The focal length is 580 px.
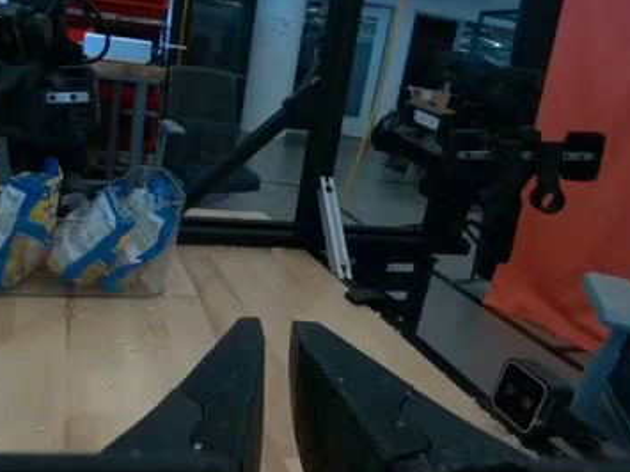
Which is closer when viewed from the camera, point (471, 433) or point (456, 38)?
point (471, 433)

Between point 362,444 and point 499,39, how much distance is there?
541.3 cm

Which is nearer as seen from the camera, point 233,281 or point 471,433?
point 471,433

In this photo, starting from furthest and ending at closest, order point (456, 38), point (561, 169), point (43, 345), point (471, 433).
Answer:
point (456, 38) > point (561, 169) > point (43, 345) > point (471, 433)

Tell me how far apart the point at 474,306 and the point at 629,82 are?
1.562 metres

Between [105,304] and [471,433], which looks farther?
[105,304]

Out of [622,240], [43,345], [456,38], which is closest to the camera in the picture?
[43,345]

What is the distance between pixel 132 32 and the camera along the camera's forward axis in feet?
14.741

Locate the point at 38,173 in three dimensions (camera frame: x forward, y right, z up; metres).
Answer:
(0.518, -0.264, 0.060)

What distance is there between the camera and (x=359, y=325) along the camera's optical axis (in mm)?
621

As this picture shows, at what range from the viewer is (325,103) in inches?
31.31

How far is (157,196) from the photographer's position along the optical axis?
0.597m

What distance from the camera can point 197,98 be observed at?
3501 mm

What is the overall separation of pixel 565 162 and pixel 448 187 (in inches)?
8.13

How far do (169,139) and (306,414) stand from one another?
11.502 feet

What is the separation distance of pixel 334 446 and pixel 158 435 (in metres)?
0.027

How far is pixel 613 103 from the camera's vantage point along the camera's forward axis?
2489 mm

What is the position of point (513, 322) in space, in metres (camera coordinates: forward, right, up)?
(3.383, 1.093, -0.484)

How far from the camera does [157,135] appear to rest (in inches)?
135.27

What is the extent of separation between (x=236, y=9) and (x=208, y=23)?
259 mm

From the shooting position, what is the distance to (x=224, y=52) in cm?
476.0

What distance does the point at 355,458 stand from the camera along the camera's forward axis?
70 mm

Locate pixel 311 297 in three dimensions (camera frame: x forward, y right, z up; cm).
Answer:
(67.3, -0.6, -7.1)
